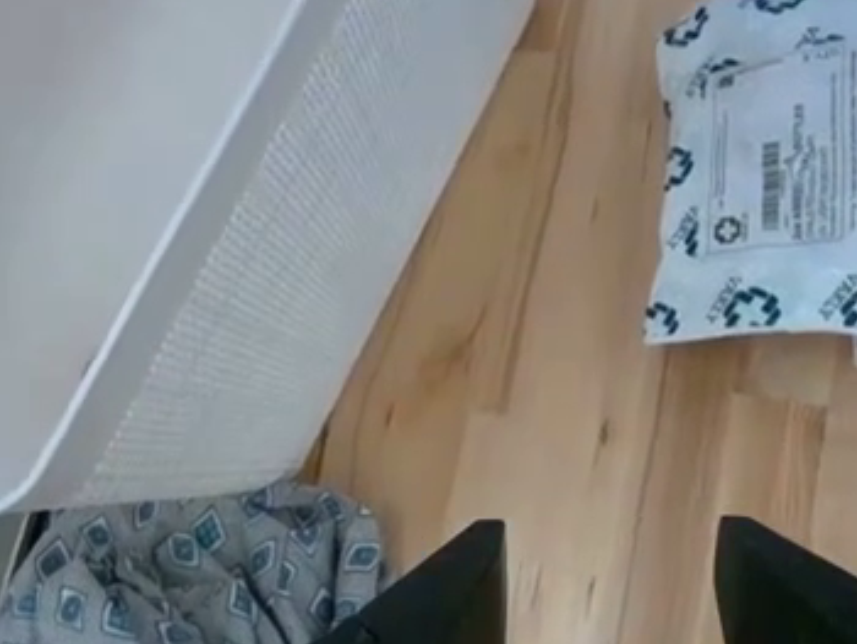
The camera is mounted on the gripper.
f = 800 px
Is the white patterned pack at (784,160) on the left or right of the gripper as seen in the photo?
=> Right
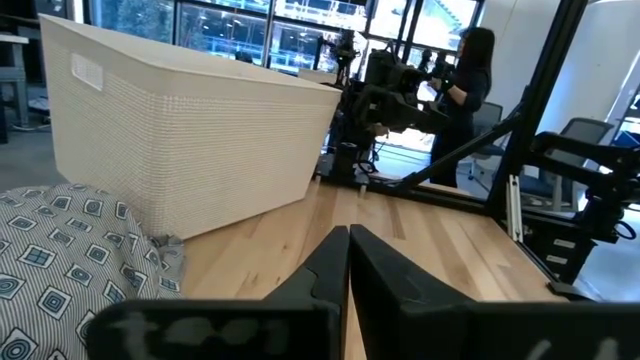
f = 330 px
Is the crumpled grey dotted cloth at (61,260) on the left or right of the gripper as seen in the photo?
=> Left
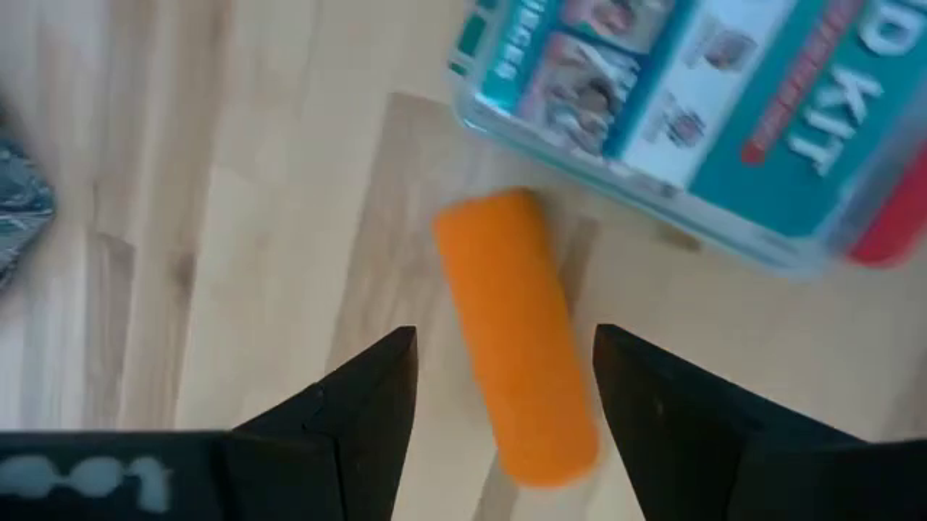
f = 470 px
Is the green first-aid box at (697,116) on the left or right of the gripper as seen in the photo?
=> Right
